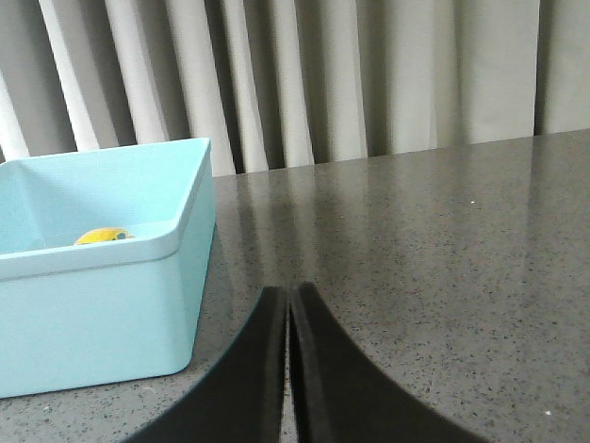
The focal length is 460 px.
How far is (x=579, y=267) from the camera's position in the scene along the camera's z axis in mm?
385

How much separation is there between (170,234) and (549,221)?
1.267 feet

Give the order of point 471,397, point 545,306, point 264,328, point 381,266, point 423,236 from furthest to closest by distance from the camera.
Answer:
point 423,236
point 381,266
point 545,306
point 471,397
point 264,328

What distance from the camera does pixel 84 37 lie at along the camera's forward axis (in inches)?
27.09

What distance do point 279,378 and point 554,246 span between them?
0.414 meters

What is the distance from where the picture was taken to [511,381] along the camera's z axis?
277 mm

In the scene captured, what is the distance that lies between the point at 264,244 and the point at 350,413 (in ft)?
1.420

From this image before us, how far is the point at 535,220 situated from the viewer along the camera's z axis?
1.571 feet

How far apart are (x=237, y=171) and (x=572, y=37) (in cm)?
58.4

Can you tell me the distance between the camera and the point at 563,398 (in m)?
0.261

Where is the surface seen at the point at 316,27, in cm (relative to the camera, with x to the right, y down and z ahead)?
(3.3, -30.5, 71.6)

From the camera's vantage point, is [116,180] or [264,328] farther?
[116,180]

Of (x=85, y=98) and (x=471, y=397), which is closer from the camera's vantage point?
(x=471, y=397)

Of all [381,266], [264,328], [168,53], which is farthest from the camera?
[168,53]

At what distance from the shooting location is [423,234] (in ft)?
1.558

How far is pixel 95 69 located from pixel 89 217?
0.270 metres

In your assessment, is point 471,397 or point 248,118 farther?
point 248,118

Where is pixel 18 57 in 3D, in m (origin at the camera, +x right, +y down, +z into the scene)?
(-0.412, -0.245, 0.686)

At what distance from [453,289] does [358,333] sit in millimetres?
94

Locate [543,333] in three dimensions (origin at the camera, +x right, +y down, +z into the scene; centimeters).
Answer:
(16.6, 7.4, 31.4)

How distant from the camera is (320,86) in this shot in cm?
75.3

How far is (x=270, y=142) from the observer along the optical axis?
0.790 meters

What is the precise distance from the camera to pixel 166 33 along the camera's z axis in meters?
0.730
